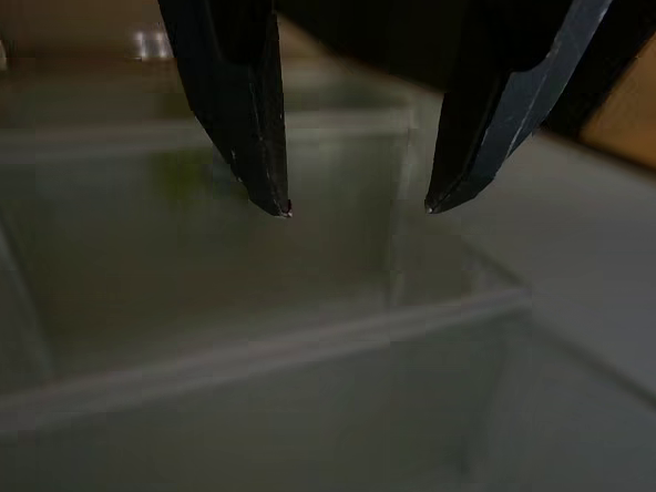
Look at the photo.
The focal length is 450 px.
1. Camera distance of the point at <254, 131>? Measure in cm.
7.8 cm
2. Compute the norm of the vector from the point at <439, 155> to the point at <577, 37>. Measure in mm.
39 mm
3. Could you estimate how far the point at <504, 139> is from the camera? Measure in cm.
8.0 cm
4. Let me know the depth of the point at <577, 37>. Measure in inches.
2.6 in
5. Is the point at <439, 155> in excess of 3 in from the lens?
yep
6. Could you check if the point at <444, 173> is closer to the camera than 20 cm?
yep
